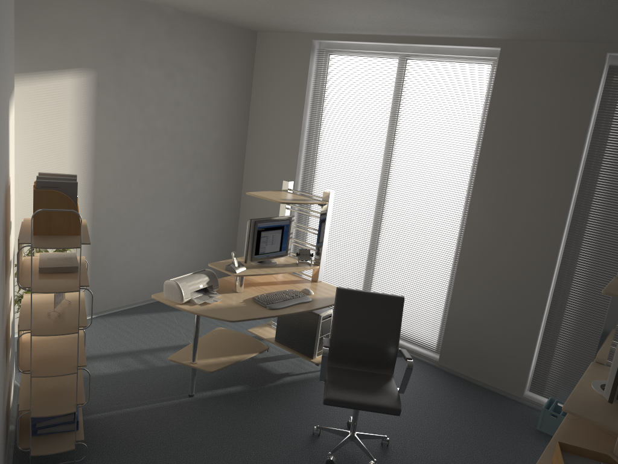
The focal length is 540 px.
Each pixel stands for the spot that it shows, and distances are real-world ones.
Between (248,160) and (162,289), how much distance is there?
5.90 feet

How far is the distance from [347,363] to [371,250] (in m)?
1.91

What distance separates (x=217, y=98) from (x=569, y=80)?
346 cm

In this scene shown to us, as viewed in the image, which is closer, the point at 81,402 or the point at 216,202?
the point at 81,402

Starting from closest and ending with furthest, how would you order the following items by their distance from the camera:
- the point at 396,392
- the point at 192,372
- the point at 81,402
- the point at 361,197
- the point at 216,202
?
1. the point at 81,402
2. the point at 396,392
3. the point at 192,372
4. the point at 361,197
5. the point at 216,202

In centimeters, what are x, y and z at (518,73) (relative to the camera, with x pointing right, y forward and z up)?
(172, 440, 130)

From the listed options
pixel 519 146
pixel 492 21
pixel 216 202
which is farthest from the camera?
pixel 216 202

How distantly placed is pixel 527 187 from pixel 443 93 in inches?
47.4

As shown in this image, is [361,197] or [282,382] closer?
[282,382]

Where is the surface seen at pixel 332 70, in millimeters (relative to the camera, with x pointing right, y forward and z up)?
(242, 5575, 1682)

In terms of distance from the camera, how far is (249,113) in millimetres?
6271

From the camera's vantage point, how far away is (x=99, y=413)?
3.75 metres

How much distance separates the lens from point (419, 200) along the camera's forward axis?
5.27 m

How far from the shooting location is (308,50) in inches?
223

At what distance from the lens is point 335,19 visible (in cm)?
452

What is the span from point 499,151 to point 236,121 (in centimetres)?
297

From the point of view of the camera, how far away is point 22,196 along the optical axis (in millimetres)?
4443

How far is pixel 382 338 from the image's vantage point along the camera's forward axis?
374 cm

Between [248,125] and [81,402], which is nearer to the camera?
[81,402]

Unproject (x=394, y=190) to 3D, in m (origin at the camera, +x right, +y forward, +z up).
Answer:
(0.84, 5.28, 0.41)

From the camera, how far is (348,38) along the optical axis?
5.35 metres

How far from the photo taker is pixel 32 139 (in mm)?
4396

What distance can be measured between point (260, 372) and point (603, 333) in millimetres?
2644
